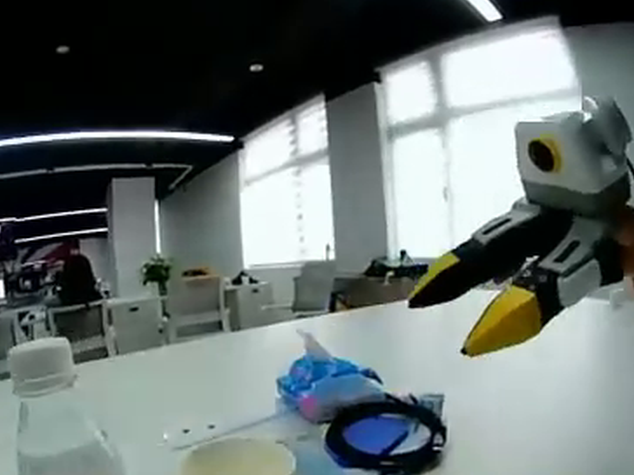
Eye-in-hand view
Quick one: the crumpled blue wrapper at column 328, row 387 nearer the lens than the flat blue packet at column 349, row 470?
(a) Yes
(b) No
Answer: b
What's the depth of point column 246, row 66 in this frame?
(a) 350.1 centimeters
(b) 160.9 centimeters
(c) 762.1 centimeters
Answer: a
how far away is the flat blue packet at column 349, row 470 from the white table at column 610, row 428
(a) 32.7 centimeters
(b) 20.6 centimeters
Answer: a
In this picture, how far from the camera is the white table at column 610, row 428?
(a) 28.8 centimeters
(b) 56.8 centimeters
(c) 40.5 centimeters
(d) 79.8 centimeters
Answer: a
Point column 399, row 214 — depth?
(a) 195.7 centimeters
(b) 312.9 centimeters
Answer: b
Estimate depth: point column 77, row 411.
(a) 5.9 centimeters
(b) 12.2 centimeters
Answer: b
